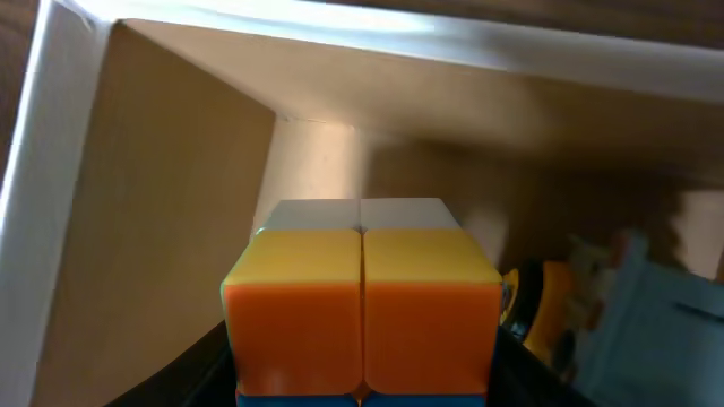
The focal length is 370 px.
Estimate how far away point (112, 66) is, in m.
0.078
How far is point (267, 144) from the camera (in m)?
0.165
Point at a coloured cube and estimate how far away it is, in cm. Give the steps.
Pixel: (433, 288)
Edge pixels: (364, 312), (499, 312)
Size in the image = 499 − 364 = 135 px
Physical size ≈ 2.4 cm
Distance from the camera = focal length × physical size ÷ size in the image = 370 × 2.4 ÷ 135 = 6.6 cm
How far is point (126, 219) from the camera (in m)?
0.092
